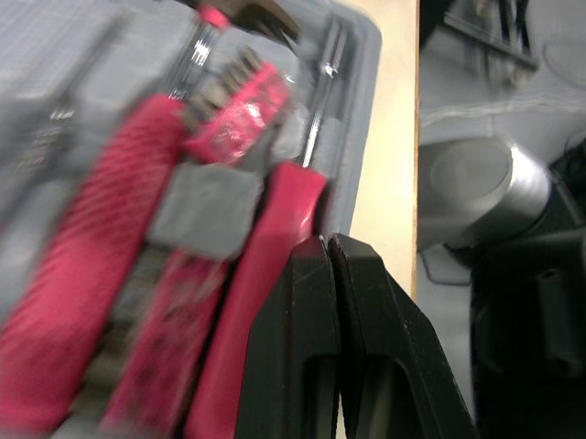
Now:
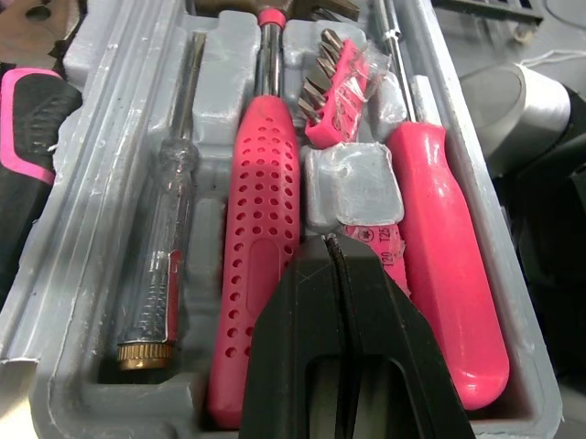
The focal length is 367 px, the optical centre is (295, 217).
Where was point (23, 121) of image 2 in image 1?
out of view
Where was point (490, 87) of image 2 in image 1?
[481, 160]
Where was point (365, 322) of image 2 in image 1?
on the gripper
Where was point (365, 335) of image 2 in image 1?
on the gripper
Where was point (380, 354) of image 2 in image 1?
on the gripper
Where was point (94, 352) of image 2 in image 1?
out of view
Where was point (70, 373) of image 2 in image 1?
out of view
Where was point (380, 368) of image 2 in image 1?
on the gripper
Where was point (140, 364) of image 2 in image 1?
out of view
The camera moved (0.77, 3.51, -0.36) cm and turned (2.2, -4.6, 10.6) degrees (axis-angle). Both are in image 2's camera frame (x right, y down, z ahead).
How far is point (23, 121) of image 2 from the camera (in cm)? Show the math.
Match in image 1: out of view, so can't triangulate
Depth ≈ 11.1 cm
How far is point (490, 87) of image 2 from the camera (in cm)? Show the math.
Match in image 1: (481, 160)
Lens distortion: small
Corrected for the turn = (481, 160) rotated by (-2.2, 4.6, -10.6) degrees = (505, 135)
Parallax in y = 135 - 87 = 48 px
Pixels from centre = 135 - 217 = -82 px
Depth = (focal length × move down - pixels from centre × move ahead) / parallax = (367 × 3.51 - (-82) × (-0.36)) / 48 = (1288.17 - 29.52) / 48 = 1258.65 / 48 = 26.2 cm
